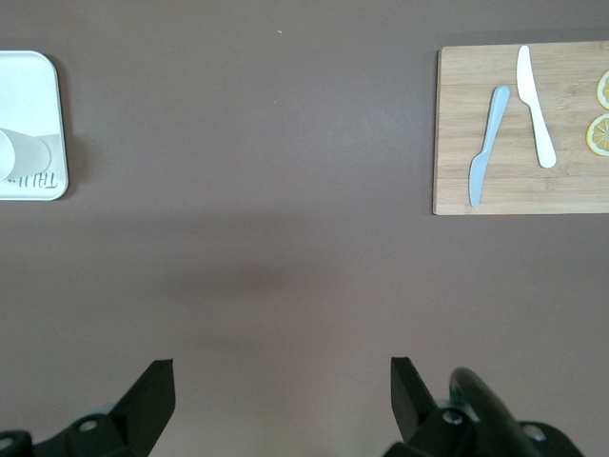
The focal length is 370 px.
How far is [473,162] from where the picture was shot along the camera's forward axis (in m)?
0.530

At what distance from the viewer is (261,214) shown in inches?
22.66

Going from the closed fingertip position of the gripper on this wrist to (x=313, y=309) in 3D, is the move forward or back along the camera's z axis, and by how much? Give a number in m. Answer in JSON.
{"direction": "forward", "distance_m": 0.433}

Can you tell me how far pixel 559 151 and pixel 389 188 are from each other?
246 mm

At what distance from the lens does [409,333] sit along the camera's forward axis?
0.596 meters

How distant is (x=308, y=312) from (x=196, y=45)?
1.452ft

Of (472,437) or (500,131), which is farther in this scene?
(500,131)

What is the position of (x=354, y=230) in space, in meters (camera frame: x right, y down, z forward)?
(0.074, 0.001, 0.573)

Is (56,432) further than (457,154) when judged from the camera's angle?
Yes

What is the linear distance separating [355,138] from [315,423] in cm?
47.9

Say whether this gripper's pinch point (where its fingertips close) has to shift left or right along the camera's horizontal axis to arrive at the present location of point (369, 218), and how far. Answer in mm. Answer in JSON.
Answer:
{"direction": "right", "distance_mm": 108}

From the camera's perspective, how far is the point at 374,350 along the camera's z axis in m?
0.604

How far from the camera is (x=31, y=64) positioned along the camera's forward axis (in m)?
0.549

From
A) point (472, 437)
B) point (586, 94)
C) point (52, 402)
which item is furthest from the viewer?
point (52, 402)

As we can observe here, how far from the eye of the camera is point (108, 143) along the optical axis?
0.567m

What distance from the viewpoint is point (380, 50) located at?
529 millimetres

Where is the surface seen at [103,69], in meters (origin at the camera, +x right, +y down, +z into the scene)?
(-0.306, -0.243, 0.549)

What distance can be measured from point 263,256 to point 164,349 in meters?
0.237

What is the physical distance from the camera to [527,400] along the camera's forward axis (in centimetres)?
60.7

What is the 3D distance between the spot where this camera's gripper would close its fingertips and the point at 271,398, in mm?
517

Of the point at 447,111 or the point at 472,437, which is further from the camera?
the point at 447,111

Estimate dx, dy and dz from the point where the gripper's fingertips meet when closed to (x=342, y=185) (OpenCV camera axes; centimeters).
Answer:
(6.5, -12.8, 39.9)

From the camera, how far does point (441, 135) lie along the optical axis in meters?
0.529

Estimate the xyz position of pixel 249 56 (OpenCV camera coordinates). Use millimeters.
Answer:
(-83, -254, 538)

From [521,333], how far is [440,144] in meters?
0.334

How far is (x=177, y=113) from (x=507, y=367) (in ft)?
2.177

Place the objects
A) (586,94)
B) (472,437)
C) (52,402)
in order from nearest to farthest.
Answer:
(472,437)
(586,94)
(52,402)
